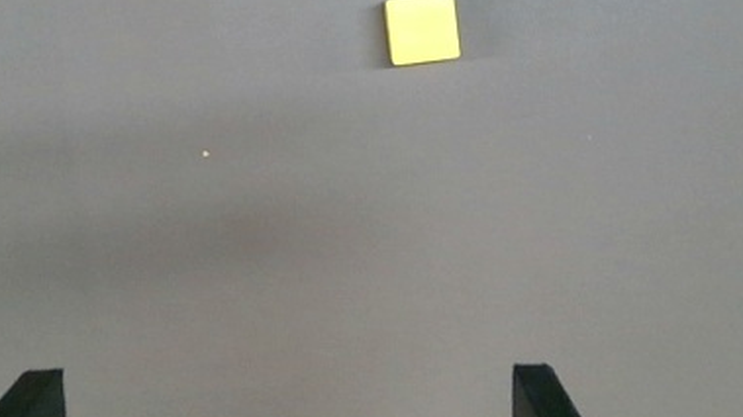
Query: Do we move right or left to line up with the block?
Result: right
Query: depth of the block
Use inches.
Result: about 22.4 inches
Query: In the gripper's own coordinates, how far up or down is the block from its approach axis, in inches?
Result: up 2.6 inches
